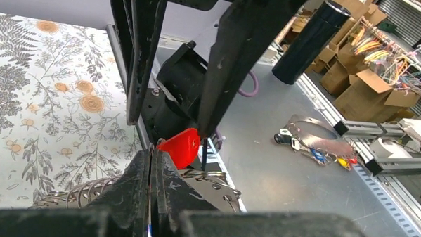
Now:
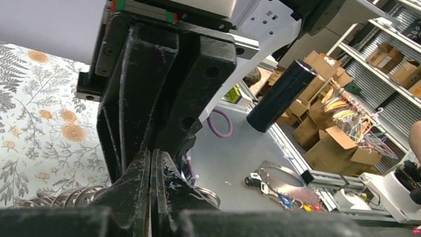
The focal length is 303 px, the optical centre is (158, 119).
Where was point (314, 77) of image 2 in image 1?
[347, 18]
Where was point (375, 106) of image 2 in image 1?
[413, 43]
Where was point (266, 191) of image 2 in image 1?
[297, 147]
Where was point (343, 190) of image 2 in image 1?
[380, 139]
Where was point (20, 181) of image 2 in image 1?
[43, 158]
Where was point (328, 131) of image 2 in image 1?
[359, 75]
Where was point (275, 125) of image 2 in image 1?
[303, 75]
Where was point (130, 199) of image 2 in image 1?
on the gripper
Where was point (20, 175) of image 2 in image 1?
[43, 153]
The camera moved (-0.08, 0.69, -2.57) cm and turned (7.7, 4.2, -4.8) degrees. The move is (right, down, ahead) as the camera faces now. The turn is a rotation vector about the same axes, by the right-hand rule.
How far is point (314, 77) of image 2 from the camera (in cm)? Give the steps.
Same point in image 1: (347, 18)
Lens distortion: small
Corrected for the turn = (347, 18) rotated by (-7.7, -4.2, 4.8) degrees = (318, 79)
Disparity in x = 318 − 314 = 4 px, too small to triangulate
Estimated depth ≈ 74.6 cm
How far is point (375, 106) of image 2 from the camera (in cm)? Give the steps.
Same point in image 1: (413, 43)
Lens distortion: small
Corrected for the turn = (413, 43) rotated by (-7.7, -4.2, 4.8) degrees = (376, 107)
Disparity in x = 376 − 375 = 1 px, too small to triangulate
Estimated depth ≈ 346.4 cm
